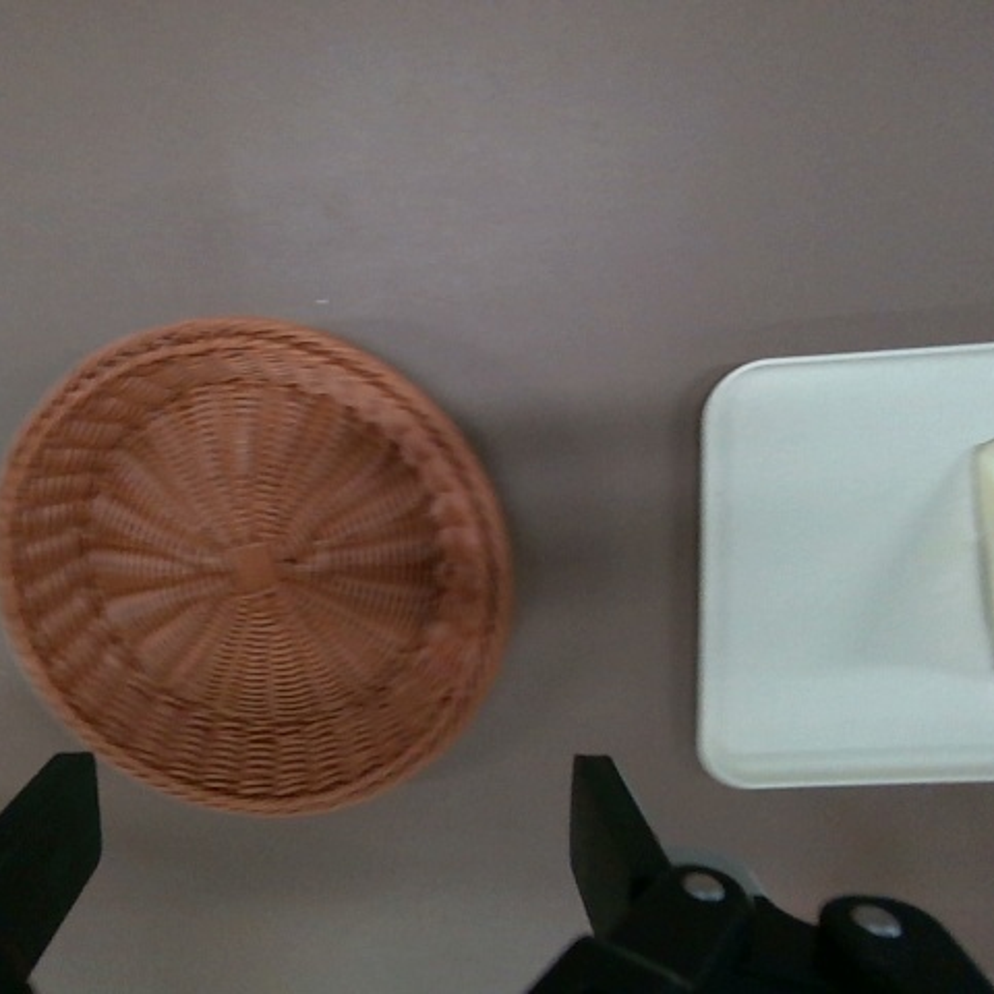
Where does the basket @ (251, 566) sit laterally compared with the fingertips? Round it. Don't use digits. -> left: three inches
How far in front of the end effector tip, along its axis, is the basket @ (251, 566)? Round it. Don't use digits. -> thirteen inches
